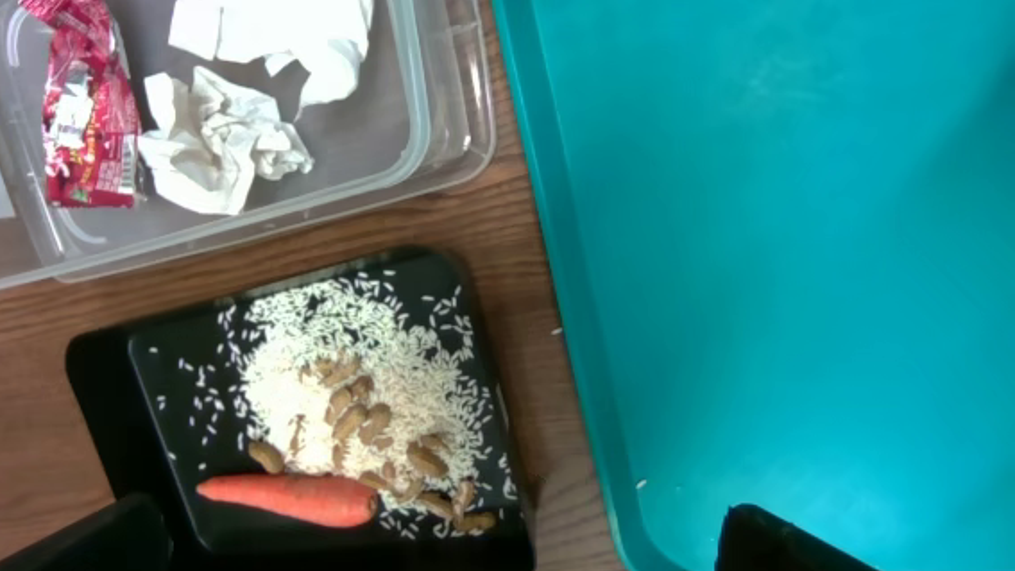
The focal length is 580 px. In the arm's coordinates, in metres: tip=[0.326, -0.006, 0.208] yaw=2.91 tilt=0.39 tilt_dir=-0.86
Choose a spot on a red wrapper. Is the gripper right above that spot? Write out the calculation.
Red wrapper: at (90, 102)
Spot straight below the gripper: (574, 302)
Offset right in the image ≈ -0.270 m
Offset up in the image ≈ 0.099 m
Image right, in the arm's axes = (cos(yaw), sin(yaw)) = (cos(2.91), sin(2.91)) = (-0.973, 0.230)
Image up, in the arm's axes = (-sin(yaw), cos(yaw)) = (-0.230, -0.973)
Move = offset right × image right + offset up × image up = -0.270 × (-0.973, 0.230) + 0.099 × (-0.230, -0.973) = (0.240, -0.158) m
Target = tip + move = (0.326, -0.006) + (0.240, -0.158) = (0.566, -0.164) m
Distance to move = √(0.240² + (-0.158)²) = 0.287 m
Lined up (within 0.02 m)? 0.287 ≥ 0.02, so no
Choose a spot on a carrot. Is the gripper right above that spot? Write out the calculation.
Carrot: at (328, 500)
Spot straight below the gripper: (574, 302)
Offset right in the image ≈ -0.134 m
Offset up in the image ≈ -0.128 m
Image right, in the arm's axes = (cos(yaw), sin(yaw)) = (cos(2.91), sin(2.91)) = (-0.973, 0.230)
Image up, in the arm's axes = (-sin(yaw), cos(yaw)) = (-0.230, -0.973)
Move = offset right × image right + offset up × image up = -0.134 × (-0.973, 0.230) + (-0.128) × (-0.230, -0.973) = (0.160, 0.094) m
Target = tip + move = (0.326, -0.006) + (0.160, 0.094) = (0.486, 0.088) m
Distance to move = √(0.160² + 0.094²) = 0.186 m
Lined up (within 0.02 m)? 0.186 ≥ 0.02, so no
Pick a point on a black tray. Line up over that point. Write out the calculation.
Black tray: at (249, 553)
Spot straight below the gripper: (574, 302)
Offset right in the image ≈ -0.211 m
Offset up in the image ≈ -0.197 m
Image right, in the arm's axes = (cos(yaw), sin(yaw)) = (cos(2.91), sin(2.91)) = (-0.973, 0.230)
Image up, in the arm's axes = (-sin(yaw), cos(yaw)) = (-0.230, -0.973)
Move = offset right × image right + offset up × image up = -0.211 × (-0.973, 0.230) + (-0.197) × (-0.230, -0.973) = (0.251, 0.143) m
Target = tip + move = (0.326, -0.006) + (0.251, 0.143) = (0.577, 0.137) m
Distance to move = √(0.251² + 0.143²) = 0.289 m
Already lined up (within 0.02 m)? 0.289 ≥ 0.02, so no
